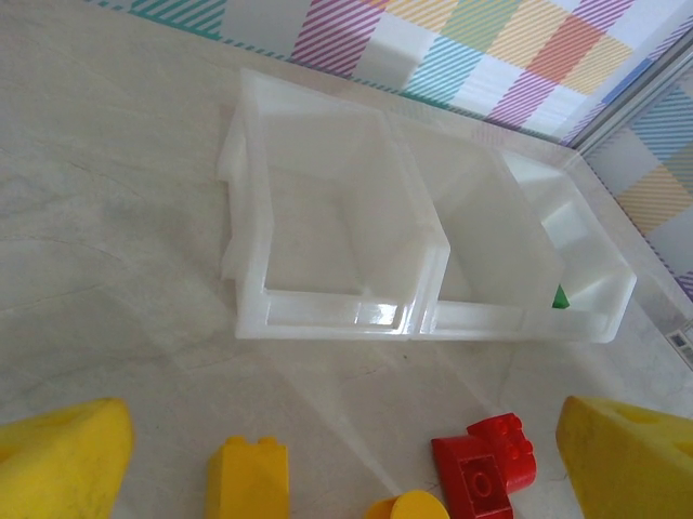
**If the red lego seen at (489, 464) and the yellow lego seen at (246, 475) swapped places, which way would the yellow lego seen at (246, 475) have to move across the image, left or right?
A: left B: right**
B

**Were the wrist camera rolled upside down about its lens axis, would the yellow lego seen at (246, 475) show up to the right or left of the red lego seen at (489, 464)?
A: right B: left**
A

